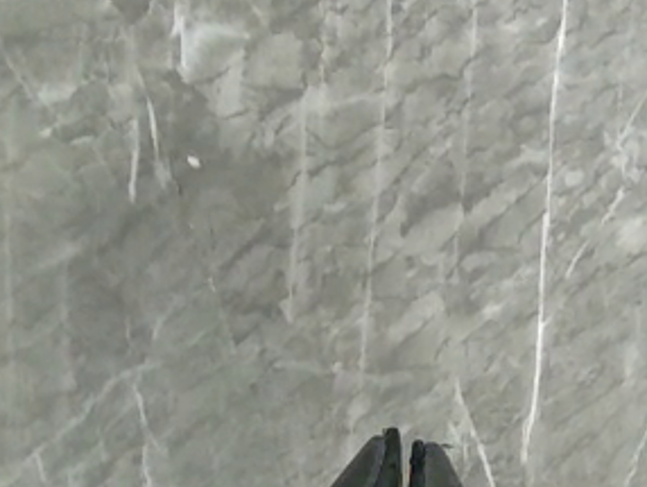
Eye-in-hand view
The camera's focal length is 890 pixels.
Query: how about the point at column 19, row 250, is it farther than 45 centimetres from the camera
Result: no
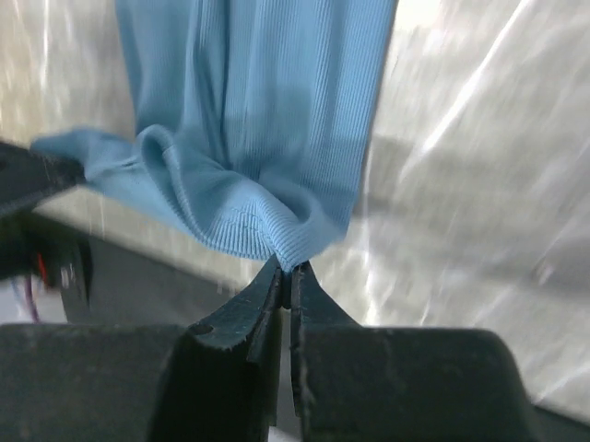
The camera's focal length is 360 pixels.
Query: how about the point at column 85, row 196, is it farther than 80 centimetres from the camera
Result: no
